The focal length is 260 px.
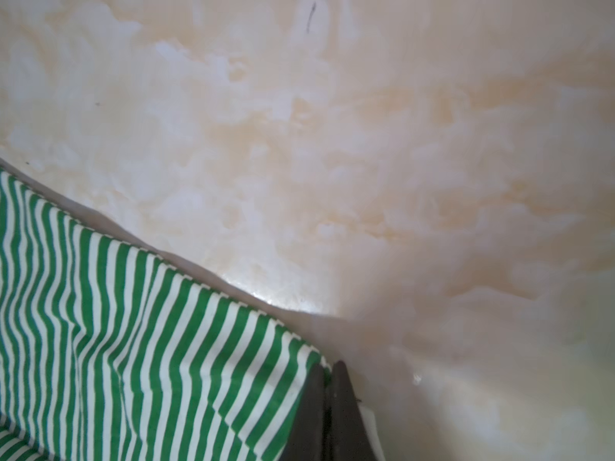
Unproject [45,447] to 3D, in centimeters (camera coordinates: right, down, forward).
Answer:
(-15.9, 12.4, 17.0)

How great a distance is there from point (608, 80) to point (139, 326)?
192 mm

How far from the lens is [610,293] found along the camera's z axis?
75mm

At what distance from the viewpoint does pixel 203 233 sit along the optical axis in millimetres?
117

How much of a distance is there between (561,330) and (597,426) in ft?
0.121

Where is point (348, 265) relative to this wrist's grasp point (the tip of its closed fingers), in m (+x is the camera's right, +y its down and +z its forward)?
(0.011, -0.037, 0.005)

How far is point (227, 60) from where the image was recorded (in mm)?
97

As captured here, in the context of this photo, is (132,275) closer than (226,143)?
No

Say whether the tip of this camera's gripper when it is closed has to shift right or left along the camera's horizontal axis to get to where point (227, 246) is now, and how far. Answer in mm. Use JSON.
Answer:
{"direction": "left", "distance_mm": 40}

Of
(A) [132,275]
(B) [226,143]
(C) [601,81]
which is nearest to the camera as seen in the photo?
(C) [601,81]

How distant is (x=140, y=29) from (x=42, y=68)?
0.189ft

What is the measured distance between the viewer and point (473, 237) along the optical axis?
84 millimetres

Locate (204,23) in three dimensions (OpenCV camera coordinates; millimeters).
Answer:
(-37, -71, 97)

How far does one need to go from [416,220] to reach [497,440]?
0.289 feet

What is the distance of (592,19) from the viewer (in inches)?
2.49

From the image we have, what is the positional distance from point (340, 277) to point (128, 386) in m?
0.121

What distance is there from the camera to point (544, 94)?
2.75 inches

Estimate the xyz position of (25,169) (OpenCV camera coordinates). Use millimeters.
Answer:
(-144, -29, 143)

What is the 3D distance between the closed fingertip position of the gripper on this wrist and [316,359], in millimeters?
12

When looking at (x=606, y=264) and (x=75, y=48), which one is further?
(x=75, y=48)

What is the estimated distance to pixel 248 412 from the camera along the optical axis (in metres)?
0.113

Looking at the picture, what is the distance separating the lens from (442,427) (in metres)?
0.102

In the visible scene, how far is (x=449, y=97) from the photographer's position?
77mm

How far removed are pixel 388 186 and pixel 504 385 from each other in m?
0.082

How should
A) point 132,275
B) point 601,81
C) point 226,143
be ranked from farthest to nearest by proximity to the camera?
1. point 132,275
2. point 226,143
3. point 601,81

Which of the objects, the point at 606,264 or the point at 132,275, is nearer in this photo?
the point at 606,264

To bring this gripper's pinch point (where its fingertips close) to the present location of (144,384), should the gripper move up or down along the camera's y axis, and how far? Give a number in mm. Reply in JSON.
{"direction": "down", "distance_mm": 20}
